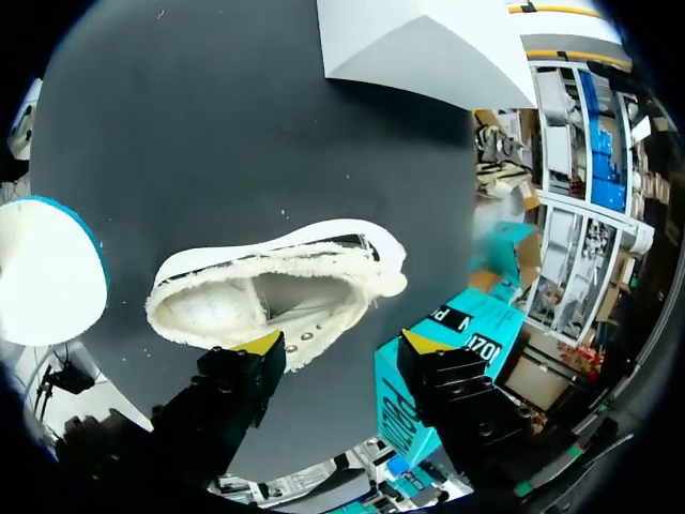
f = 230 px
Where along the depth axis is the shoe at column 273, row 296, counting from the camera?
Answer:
23.0 cm
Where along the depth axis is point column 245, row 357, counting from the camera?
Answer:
7.9 cm
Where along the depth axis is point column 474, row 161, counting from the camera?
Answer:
35.4 cm
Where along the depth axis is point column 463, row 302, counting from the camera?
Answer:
41.8 cm
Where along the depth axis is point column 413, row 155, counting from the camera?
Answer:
27.6 cm
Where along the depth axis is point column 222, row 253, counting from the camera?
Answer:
19.0 cm
